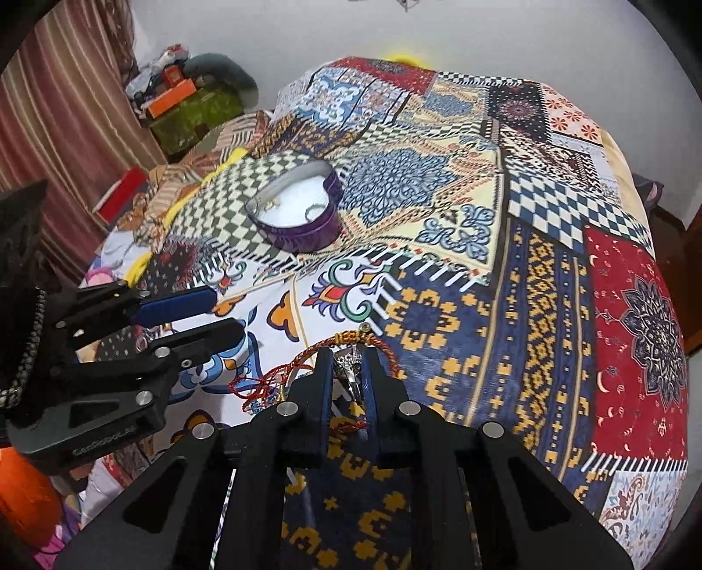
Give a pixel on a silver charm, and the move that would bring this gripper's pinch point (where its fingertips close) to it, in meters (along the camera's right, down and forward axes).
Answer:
(351, 372), offset (0.004, 0.006, 0.004)

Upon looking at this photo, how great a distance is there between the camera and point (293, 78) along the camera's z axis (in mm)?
1178

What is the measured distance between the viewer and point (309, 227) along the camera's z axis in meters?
0.222

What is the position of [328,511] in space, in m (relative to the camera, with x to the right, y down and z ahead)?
(-0.006, 0.093, 0.085)

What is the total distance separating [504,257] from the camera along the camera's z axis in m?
0.159

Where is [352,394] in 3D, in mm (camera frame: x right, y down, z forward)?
(5, 52, 128)

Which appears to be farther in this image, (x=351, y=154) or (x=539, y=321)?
(x=351, y=154)

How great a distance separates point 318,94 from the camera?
440mm

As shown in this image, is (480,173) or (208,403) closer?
(208,403)

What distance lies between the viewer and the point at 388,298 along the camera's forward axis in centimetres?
15.8

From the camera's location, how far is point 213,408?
0.129 meters

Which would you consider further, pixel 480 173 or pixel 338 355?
pixel 480 173

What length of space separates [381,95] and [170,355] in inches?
22.26

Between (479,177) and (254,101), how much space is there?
5.747 ft

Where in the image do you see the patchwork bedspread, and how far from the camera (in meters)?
(549,284), 0.150 meters

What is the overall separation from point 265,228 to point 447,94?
57.1cm

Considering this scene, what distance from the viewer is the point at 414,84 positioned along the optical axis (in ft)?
1.607

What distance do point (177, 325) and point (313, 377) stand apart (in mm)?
183

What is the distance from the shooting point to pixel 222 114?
1.268 metres
